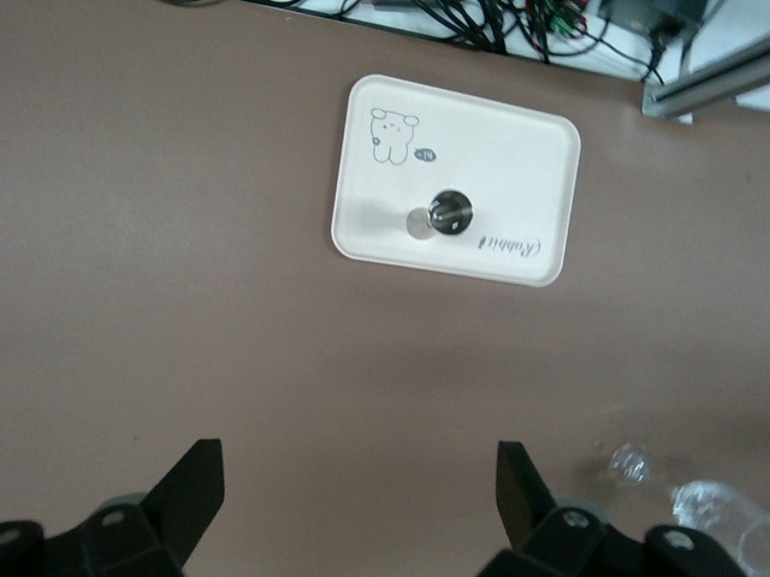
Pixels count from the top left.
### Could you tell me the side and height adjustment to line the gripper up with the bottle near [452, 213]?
right by 7 centimeters, up by 12 centimeters

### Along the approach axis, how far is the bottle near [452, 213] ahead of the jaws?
roughly 31 centimeters

